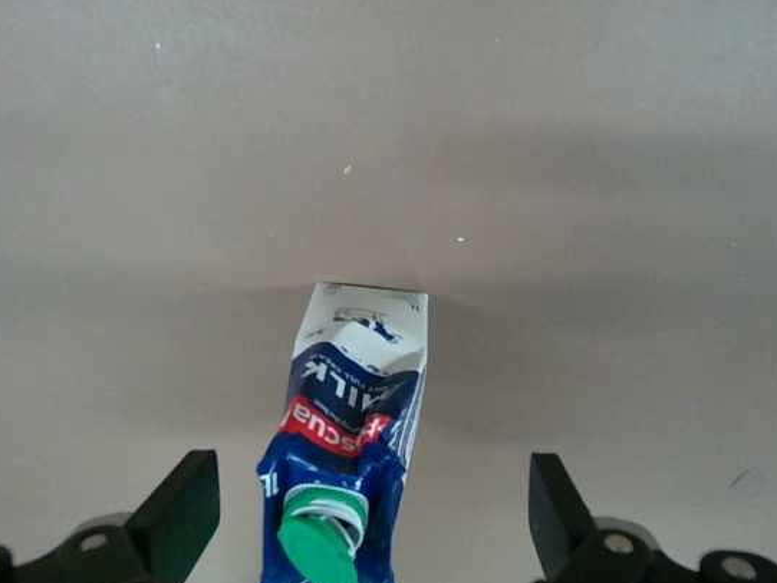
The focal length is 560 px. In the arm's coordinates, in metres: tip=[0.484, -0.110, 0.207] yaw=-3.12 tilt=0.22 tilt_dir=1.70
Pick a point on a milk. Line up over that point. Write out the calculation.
Milk: at (352, 417)
Spot straight below the gripper: (384, 273)
Error right in the picture ≈ -0.012 m
Error up in the picture ≈ -0.019 m
Picture right, in the arm's axes = (cos(yaw), sin(yaw)) = (cos(-3.12), sin(-3.12)) = (-1.000, -0.022)
Picture up, in the arm's axes = (-sin(yaw), cos(yaw)) = (0.022, -1.000)
Move = error right * picture right + error up * picture up = -0.012 * (-1.000, -0.022) + (-0.019) * (0.022, -1.000) = (0.012, 0.019) m
New position = tip + move = (0.484, -0.110) + (0.012, 0.019) = (0.496, -0.091) m
Length of the move = sqrt(0.012^2 + 0.019^2) = 0.022 m
Lined up to begin with (within 0.02 m)? 0.022 >= 0.02, so no
